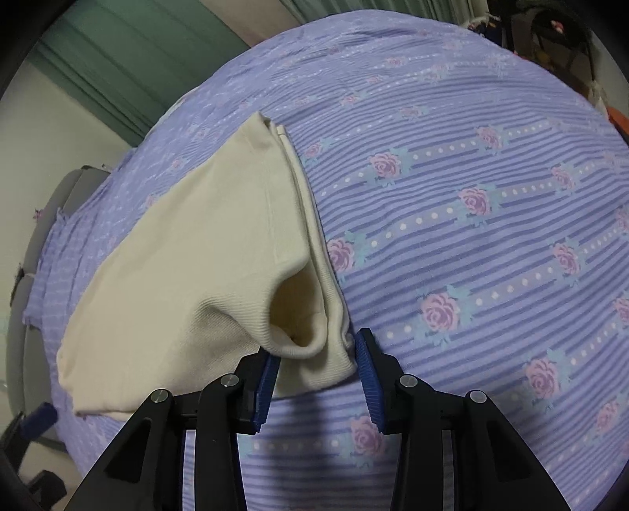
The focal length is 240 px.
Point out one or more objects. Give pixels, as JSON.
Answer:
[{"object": "grey headboard", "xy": [51, 219]}]

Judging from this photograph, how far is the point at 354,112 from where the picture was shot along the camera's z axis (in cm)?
18.2

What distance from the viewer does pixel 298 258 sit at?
123 millimetres

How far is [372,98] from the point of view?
183 millimetres

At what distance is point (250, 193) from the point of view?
177 mm

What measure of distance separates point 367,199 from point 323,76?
23.4cm

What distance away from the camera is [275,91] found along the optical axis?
27.1 centimetres

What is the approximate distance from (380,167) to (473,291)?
9.7 cm

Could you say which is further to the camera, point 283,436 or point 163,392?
point 283,436

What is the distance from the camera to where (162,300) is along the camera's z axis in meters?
0.183

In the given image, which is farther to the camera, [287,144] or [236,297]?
[287,144]

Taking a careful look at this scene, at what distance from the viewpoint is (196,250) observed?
0.603ft

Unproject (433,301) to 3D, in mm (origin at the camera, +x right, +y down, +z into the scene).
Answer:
(54, 15, 103)

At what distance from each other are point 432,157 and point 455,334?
110 mm

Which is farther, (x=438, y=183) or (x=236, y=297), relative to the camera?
(x=438, y=183)

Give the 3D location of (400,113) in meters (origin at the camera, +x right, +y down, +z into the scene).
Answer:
(0.068, -0.128, 0.160)

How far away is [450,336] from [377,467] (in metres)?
0.070

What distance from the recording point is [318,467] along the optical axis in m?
0.091
